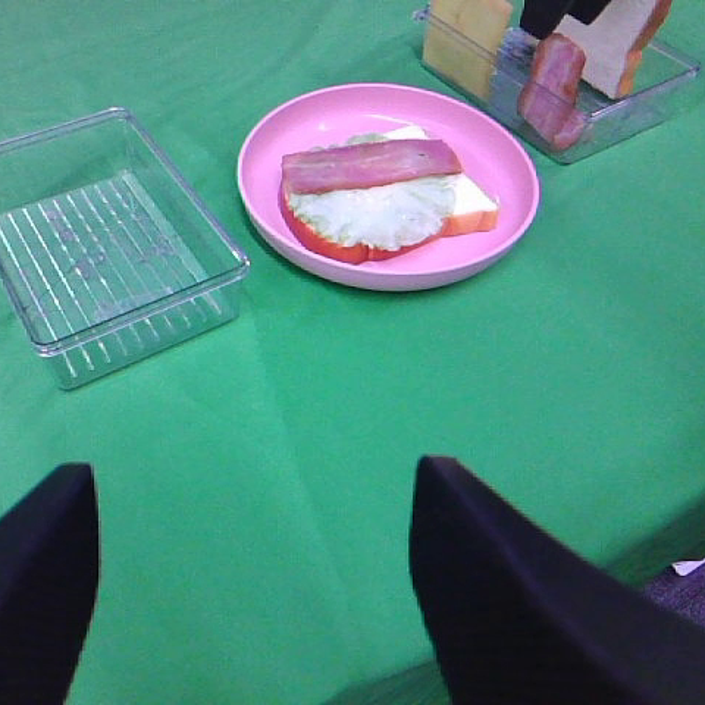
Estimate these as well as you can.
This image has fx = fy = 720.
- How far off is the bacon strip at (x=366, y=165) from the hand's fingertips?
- 429mm
